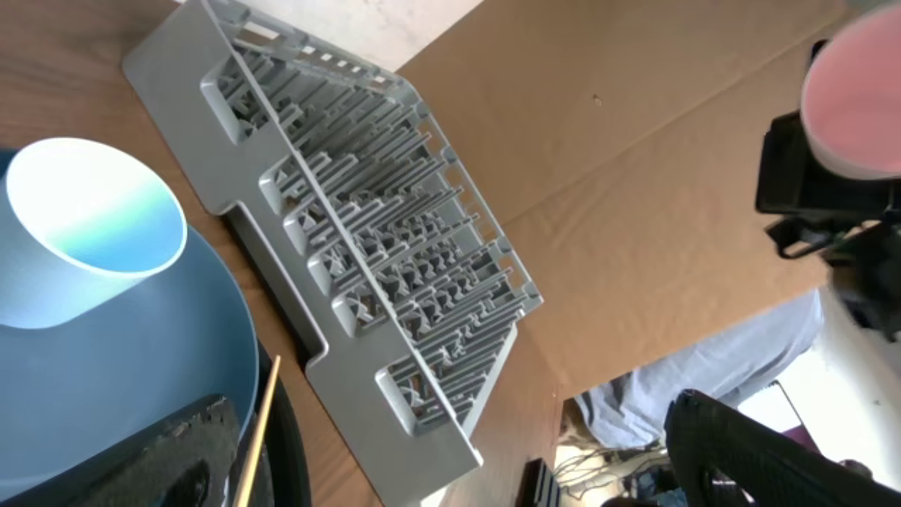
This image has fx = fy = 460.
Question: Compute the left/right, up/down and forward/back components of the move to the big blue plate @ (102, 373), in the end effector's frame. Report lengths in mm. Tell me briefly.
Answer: Move the gripper 201mm left, 103mm down and 130mm forward.

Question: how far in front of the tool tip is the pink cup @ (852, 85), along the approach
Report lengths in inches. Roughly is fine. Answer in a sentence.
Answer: The forward offset of the pink cup @ (852, 85) from the gripper's fingertips along the gripper's pointing direction is 6in.

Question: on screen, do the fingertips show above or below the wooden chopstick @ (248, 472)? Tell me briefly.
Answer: The fingertips appear above the wooden chopstick @ (248, 472) in the image.

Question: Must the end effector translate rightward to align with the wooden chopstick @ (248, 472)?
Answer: no

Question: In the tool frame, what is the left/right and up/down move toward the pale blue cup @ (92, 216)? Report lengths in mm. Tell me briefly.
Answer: Move the gripper 202mm left and 21mm down.

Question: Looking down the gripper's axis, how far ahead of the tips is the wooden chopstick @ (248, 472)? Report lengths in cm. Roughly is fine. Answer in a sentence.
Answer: Along where the gripper points, the separation between its tips and the wooden chopstick @ (248, 472) is 13cm.

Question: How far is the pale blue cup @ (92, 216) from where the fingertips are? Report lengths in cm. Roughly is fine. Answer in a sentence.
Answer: The gap from the gripper tips to the pale blue cup @ (92, 216) is around 26cm.

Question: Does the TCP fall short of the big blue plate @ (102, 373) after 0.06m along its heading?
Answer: yes

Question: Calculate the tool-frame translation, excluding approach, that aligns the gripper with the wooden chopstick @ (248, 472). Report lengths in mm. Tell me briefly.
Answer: It's 129mm left and 178mm down.

